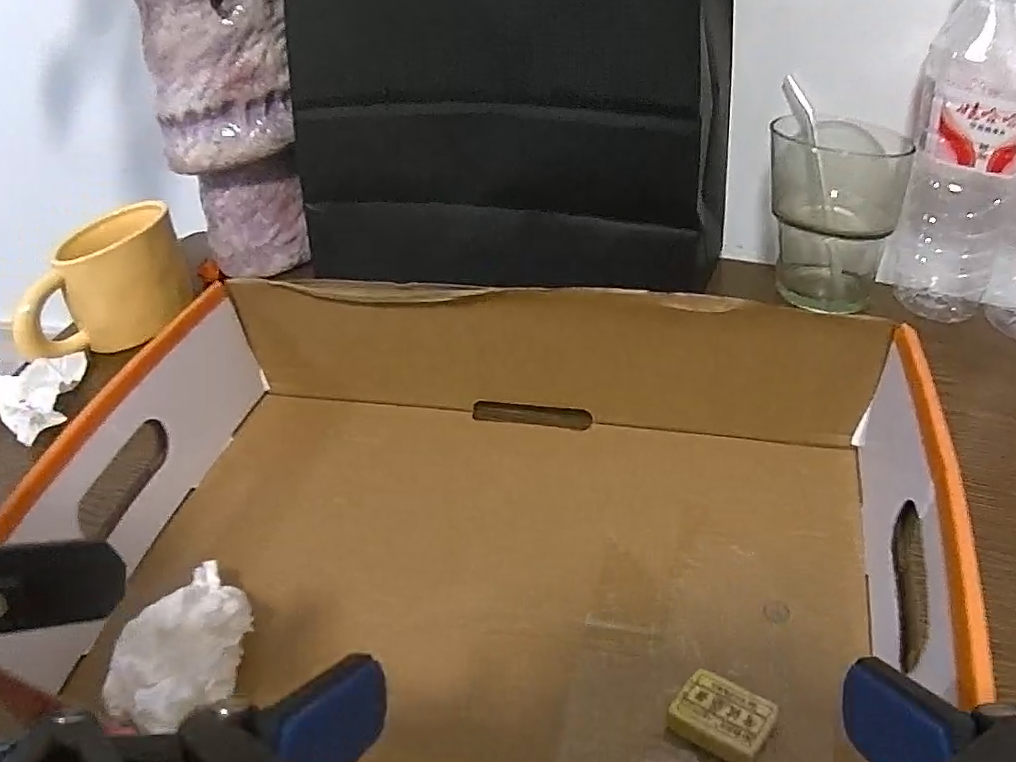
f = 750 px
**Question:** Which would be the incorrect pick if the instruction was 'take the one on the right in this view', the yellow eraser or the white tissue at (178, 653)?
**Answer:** the white tissue

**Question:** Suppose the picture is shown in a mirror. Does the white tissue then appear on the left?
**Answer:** no

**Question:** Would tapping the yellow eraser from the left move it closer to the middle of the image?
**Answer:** no

